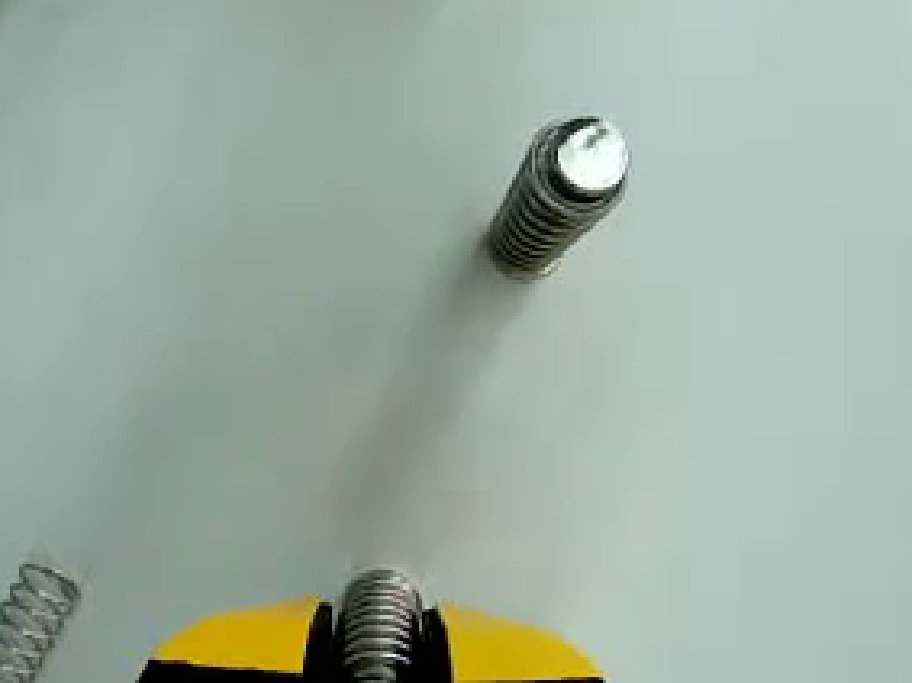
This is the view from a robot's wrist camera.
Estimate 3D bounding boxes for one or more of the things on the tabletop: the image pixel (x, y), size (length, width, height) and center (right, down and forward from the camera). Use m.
1. silver coil spring: [539, 217], [0.015, 0.014, 0.056], [0.015, -0.023, 0.126] m

